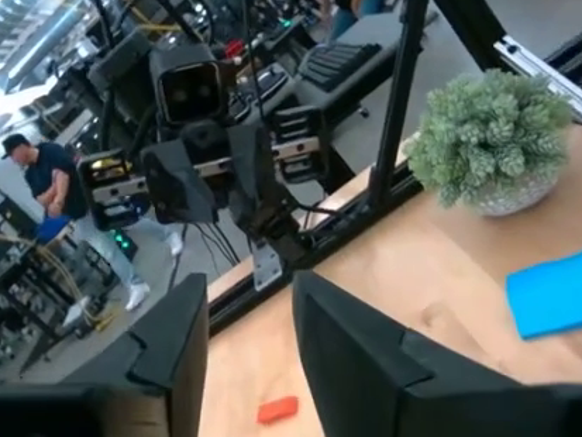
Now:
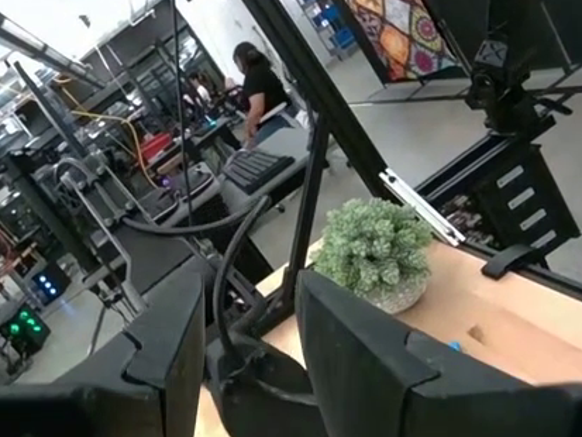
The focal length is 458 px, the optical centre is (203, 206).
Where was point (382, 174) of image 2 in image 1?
[499, 43]
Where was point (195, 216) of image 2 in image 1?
[267, 120]
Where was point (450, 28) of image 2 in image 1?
out of view
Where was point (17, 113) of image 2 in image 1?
[88, 35]
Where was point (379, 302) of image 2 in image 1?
[493, 200]
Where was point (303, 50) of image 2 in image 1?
out of view
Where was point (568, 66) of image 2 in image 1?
out of view
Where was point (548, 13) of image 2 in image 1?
out of view
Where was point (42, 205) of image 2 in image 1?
[110, 119]
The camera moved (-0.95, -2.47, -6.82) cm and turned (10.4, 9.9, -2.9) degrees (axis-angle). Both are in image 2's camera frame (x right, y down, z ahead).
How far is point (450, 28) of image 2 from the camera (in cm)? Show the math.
In image 1: out of view, so can't triangulate
Depth by eye: about 322.3 cm
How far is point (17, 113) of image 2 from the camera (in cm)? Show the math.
In image 1: (88, 35)
Lens distortion: small
Without the rotation = (88, 35) rotated by (-10.4, -9.9, 2.9) degrees = (15, 110)
Shift in y = 110 - 113 = -3 px, too small to triangulate
Depth by eye: about 505.3 cm
